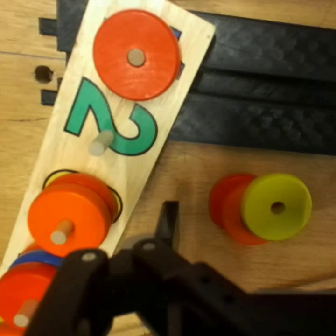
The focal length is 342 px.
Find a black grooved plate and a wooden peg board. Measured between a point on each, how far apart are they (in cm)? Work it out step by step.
Black grooved plate: pixel (286, 53), depth ≈ 17.0 cm
Wooden peg board: pixel (132, 170), depth ≈ 17.0 cm
Difference in the image plane ≈ 9.6 cm
Depth difference = 17.0 - 17.0 = 0.0 cm
Total distance = sqrt(difference in the image plane^2 + depth difference^2) = sqrt(9.6^2 + 0.0^2) = 9.6 cm
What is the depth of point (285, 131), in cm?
18.1
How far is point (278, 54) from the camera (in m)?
0.17
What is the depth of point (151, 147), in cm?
16.7
